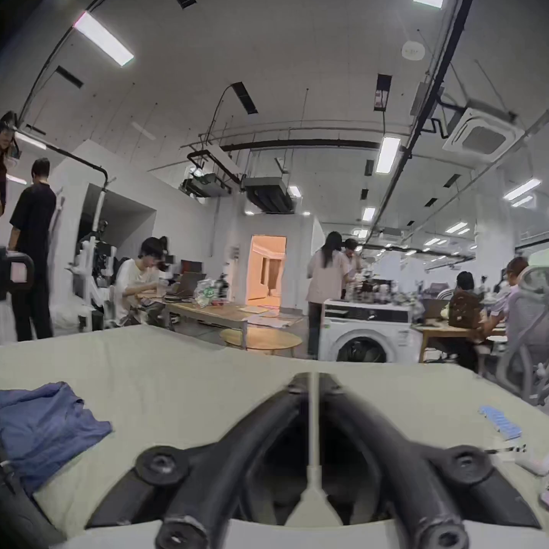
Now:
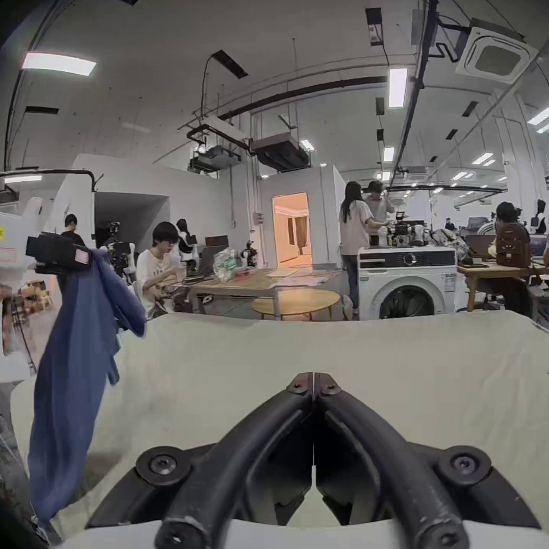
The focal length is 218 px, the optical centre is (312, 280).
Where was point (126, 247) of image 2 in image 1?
[108, 249]
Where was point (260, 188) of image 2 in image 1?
[242, 224]
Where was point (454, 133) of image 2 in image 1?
[433, 201]
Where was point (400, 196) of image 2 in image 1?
[373, 255]
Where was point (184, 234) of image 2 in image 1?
[164, 252]
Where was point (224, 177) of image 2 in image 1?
[211, 205]
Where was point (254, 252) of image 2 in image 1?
[226, 285]
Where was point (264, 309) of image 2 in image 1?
[231, 339]
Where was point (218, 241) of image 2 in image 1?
[193, 266]
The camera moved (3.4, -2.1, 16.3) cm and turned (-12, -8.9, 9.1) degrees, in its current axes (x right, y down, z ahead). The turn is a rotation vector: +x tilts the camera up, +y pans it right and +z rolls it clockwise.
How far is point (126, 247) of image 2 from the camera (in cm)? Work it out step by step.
Same point in image 1: (108, 249)
Lens distortion: too large to triangulate
Depth by eye ~ 225.2 cm
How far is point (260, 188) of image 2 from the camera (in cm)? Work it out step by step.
Same point in image 1: (242, 224)
Lens distortion: too large to triangulate
Depth by eye ~ 624.5 cm
